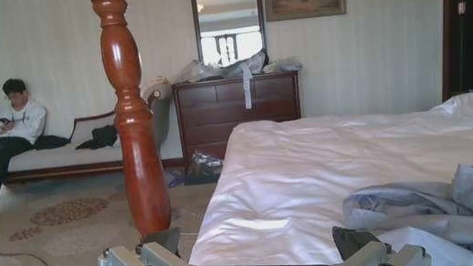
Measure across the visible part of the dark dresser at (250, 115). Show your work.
Physical span ~ 115.3 cm
Edge pixels: (179, 124), (299, 110)
Apparent span = sqrt((299 - 179)**2 + (124 - 110)**2) = 121 px
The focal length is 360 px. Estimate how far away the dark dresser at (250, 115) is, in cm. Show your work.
Depth = focal length * physical span / apparent span = 360 * 115.3 / 121 = 343.0 cm
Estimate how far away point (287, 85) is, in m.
3.295
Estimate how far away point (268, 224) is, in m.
0.637
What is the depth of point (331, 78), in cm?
376.4
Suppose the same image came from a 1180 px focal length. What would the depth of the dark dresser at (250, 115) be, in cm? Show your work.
Depth = focal length * physical span / apparent span = 1180 * 115.3 / 121 = 1124.4 cm
